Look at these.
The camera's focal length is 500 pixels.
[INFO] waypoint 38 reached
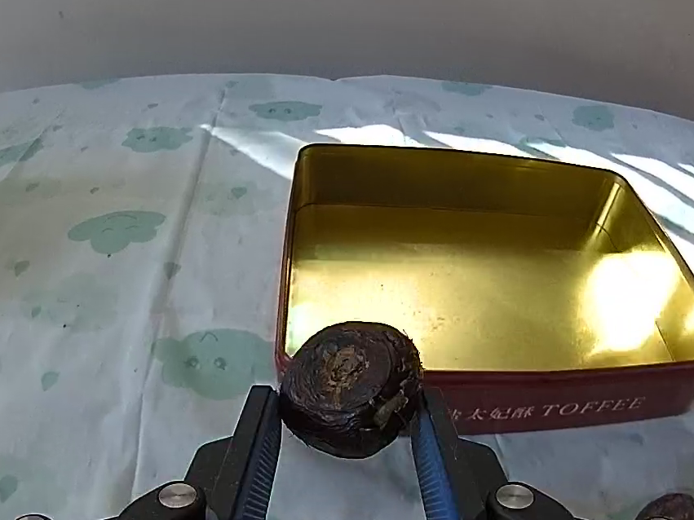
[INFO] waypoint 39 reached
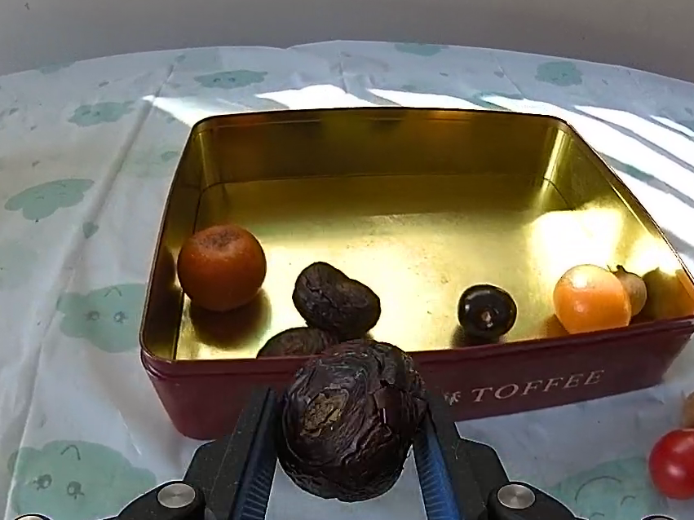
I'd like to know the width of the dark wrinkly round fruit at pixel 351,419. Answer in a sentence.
Width-wise, the dark wrinkly round fruit at pixel 351,419 comes in at 3.1cm.
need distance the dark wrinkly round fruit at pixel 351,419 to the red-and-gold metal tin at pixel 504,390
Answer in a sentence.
Taking depth into account, the dark wrinkly round fruit at pixel 351,419 and the red-and-gold metal tin at pixel 504,390 are 10.5cm apart.
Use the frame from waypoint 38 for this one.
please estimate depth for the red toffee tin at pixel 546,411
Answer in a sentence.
The distance between the lens and the red toffee tin at pixel 546,411 is 21.4cm.
